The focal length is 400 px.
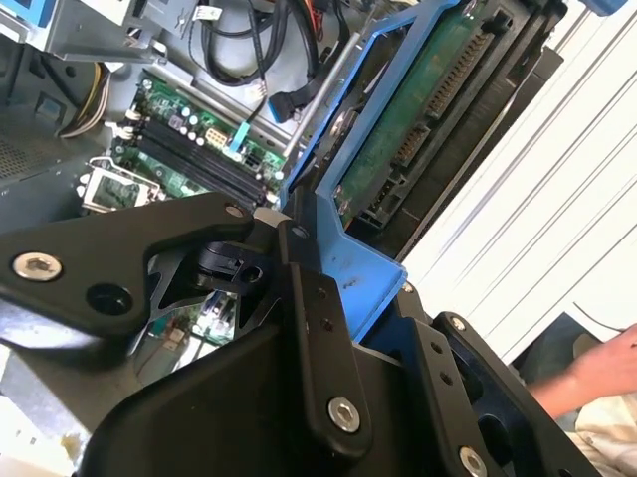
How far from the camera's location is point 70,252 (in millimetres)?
70

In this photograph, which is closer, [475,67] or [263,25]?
[475,67]

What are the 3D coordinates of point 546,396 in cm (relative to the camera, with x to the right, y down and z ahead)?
(40.2, 27.8, 68.3)

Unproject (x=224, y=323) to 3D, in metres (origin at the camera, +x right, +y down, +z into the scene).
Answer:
(-0.111, 0.102, 0.467)

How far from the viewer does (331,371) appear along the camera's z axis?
2.79 inches

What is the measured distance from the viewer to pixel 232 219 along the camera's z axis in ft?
0.348

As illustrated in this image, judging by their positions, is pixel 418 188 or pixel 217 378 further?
pixel 418 188

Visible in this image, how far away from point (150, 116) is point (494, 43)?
343 mm

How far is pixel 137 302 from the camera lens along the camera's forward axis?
2.68 inches

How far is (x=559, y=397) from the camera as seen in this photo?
0.663 metres

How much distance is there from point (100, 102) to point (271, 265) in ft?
1.193

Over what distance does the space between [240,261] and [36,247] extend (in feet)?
0.161

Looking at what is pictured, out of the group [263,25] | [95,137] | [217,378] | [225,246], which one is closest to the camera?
[217,378]

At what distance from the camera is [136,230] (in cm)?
8.3

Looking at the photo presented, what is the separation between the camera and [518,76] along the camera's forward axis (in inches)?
4.83

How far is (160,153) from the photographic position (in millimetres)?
389

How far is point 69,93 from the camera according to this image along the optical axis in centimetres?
38.1

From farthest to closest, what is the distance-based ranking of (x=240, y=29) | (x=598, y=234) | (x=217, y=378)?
(x=598, y=234), (x=240, y=29), (x=217, y=378)

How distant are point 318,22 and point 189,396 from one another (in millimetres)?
356

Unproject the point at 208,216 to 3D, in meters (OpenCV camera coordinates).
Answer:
(-0.028, -0.006, 0.101)

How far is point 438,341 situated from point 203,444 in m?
0.062

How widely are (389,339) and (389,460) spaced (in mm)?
43

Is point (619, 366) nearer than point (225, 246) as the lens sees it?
No
